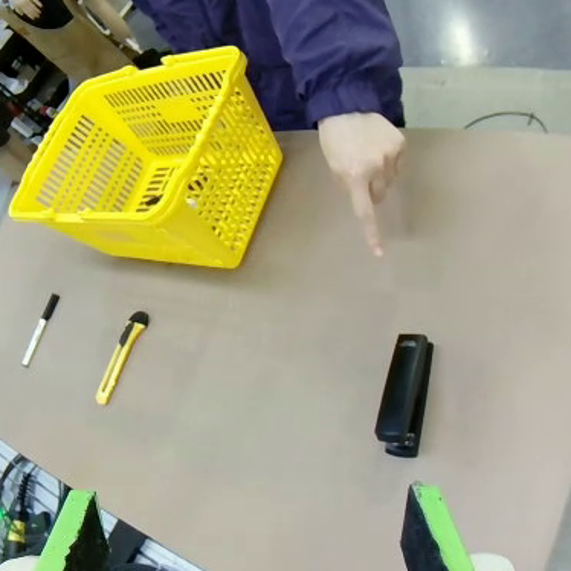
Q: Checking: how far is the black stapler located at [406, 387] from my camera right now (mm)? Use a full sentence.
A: In this image, the depth of the black stapler located at [406, 387] is roughly 503 mm.
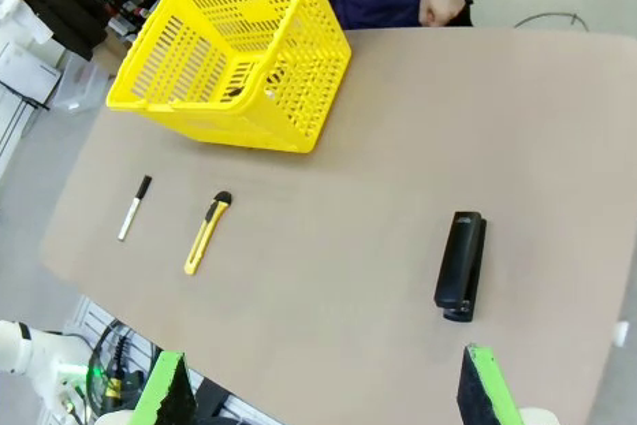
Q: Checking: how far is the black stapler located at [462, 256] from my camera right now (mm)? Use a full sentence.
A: In this image, the depth of the black stapler located at [462, 256] is roughly 505 mm.
